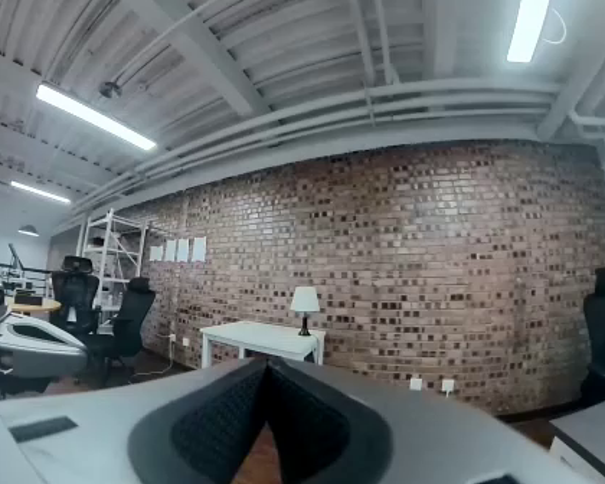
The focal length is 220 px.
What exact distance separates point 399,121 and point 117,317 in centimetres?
333.7

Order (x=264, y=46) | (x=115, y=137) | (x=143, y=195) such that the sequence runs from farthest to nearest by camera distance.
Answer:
(x=143, y=195)
(x=115, y=137)
(x=264, y=46)

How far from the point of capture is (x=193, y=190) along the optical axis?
250.8 cm

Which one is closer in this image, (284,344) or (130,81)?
(284,344)

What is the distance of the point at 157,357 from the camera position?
2151mm

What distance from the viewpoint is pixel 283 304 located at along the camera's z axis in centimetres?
184.3

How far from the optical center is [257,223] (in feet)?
6.87

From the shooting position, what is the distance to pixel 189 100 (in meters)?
1.78

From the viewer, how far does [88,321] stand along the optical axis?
143.6 centimetres

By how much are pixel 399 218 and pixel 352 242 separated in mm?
429

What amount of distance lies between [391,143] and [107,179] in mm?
4303

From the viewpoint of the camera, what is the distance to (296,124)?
174.9 cm

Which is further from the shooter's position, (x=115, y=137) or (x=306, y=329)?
(x=115, y=137)

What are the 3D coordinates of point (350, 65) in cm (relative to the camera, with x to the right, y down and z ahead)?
(45.3, -150.3, 155.9)

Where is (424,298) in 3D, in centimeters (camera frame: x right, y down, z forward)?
(91.4, 41.6, 150.4)

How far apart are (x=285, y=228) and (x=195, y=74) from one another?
65.43 inches

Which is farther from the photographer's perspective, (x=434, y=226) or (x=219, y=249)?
(x=219, y=249)

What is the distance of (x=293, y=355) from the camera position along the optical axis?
114.2 centimetres

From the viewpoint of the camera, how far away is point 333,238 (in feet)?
5.99

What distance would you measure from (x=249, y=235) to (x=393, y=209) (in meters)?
1.34

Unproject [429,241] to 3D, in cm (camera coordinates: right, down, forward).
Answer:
(98.3, -0.8, 157.2)

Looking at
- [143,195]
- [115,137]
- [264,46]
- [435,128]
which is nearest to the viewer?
[264,46]

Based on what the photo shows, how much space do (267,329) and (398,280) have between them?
43.13 inches
